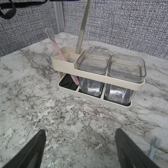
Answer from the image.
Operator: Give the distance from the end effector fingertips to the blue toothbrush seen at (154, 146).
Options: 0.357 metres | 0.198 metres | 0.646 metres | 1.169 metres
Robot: 0.198 metres
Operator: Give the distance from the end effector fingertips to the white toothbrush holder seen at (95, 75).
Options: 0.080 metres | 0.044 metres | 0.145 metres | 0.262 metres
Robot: 0.145 metres
